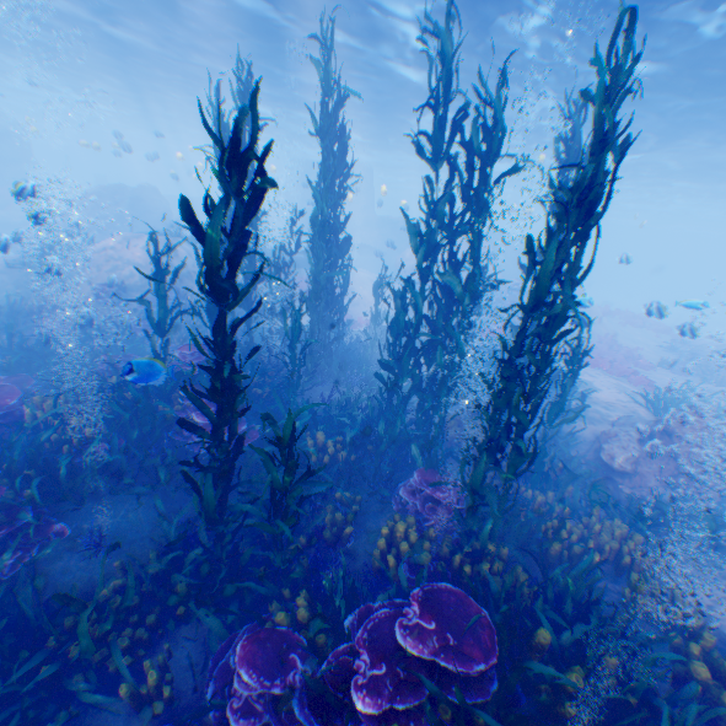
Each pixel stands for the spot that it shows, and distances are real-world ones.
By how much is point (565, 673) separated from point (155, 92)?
40.5m

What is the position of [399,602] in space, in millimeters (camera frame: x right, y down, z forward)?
(444, 2928, 4711)

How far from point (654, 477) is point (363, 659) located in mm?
10289

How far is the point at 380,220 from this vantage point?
38921 millimetres

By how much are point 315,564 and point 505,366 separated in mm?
4467

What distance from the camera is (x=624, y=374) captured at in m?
18.9

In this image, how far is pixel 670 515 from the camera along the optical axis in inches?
322

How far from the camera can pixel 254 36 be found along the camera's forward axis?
1850cm

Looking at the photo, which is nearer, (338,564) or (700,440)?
(338,564)

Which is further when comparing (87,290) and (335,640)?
(87,290)

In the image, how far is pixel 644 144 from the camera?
26.5m

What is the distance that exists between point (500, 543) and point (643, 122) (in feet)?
87.5

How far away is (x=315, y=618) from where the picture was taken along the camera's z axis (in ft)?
17.0

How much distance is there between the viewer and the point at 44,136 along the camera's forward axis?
73515 mm

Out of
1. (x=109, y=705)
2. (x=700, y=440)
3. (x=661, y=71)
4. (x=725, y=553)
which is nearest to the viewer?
(x=109, y=705)

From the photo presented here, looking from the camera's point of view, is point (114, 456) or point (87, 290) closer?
point (114, 456)

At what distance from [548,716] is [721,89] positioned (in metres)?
24.2

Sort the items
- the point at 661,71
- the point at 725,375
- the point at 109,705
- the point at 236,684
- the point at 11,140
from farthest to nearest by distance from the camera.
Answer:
the point at 11,140
the point at 725,375
the point at 661,71
the point at 109,705
the point at 236,684

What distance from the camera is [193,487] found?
4.75 metres

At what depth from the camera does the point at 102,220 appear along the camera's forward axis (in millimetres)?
26516

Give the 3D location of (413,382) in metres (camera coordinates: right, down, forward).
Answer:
(1.08, 0.44, 8.52)

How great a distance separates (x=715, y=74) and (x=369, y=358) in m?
17.9

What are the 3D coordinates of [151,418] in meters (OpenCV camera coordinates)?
(-3.94, 1.04, 7.23)
